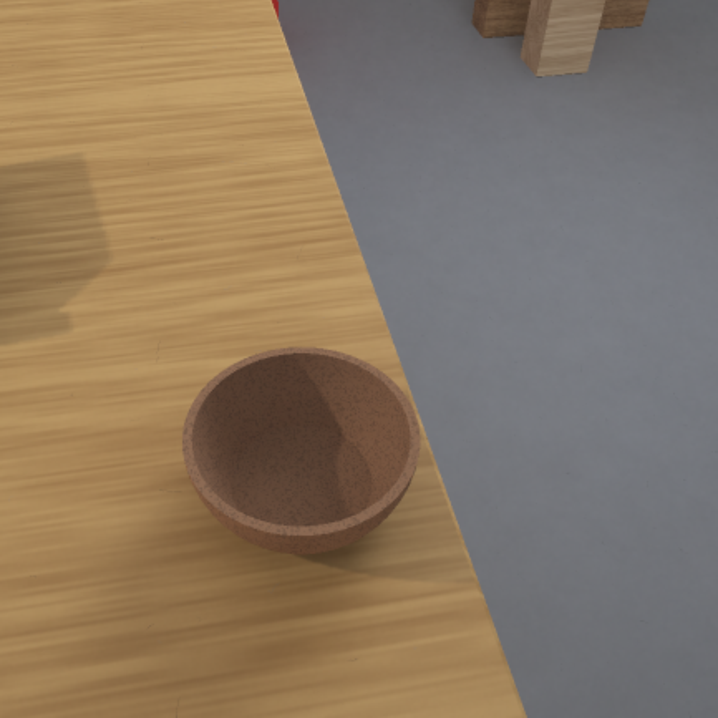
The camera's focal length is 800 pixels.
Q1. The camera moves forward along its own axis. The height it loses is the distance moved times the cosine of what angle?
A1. 44 deg

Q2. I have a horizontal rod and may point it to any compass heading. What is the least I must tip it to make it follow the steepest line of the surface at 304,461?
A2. 0 deg

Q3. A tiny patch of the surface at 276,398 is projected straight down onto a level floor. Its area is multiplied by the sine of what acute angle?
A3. 27 deg

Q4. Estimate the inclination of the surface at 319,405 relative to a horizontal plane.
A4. 59 deg

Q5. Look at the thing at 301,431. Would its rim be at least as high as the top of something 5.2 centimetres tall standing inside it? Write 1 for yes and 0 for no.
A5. 0

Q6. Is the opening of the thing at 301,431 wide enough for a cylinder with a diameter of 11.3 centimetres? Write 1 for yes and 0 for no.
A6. 0

